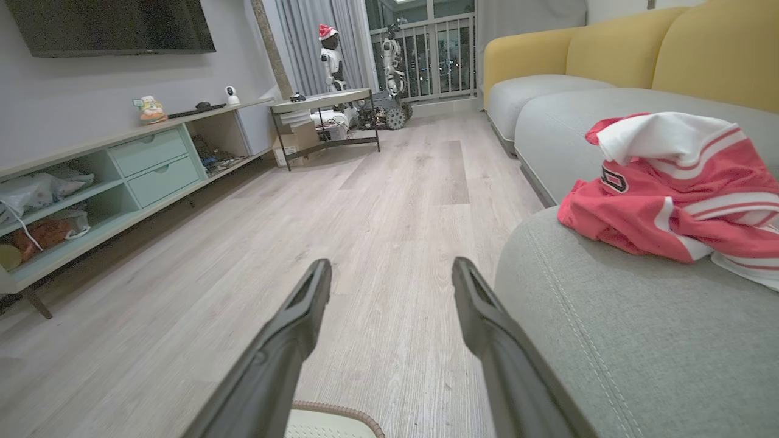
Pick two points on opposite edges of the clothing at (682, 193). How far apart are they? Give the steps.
Actual size ≈ 14.7 cm
Opposite edges: (666, 257), (702, 116)
Apparent size = √((702 - 666)² + (257 - 116)²) = 146 px
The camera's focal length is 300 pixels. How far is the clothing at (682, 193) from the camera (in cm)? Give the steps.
Depth = focal length × actual size / apparent size = 300 × 14.7 / 146 = 30.2 cm
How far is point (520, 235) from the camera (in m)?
0.499
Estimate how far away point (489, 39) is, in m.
3.283
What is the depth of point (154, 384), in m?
0.740
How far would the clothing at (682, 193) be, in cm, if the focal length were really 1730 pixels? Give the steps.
Depth = focal length × actual size / apparent size = 1730 × 14.7 / 146 = 174.2 cm
